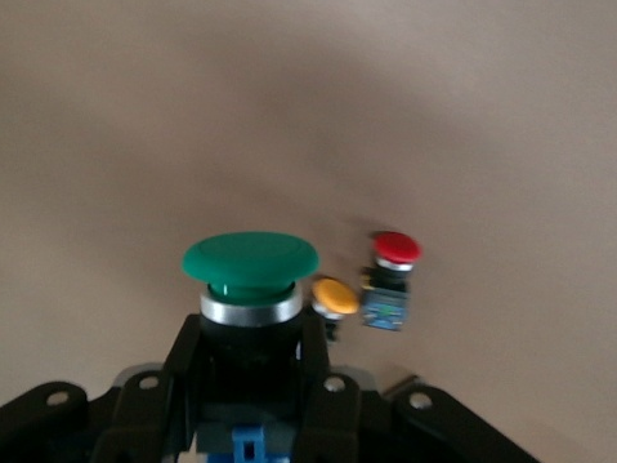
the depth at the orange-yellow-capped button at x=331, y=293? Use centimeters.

The orange-yellow-capped button at x=331, y=293 sits about 42.6 centimeters away.

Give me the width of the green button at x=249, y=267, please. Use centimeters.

Approximately 4.0 centimeters.

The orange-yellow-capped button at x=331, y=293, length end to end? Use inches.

around 1.7 inches

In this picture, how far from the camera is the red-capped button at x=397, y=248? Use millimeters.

It's about 407 millimeters away.

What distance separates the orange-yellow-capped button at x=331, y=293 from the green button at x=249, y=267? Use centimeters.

30.0 centimeters or so.

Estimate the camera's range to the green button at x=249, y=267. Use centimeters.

About 14.1 centimeters from the camera.

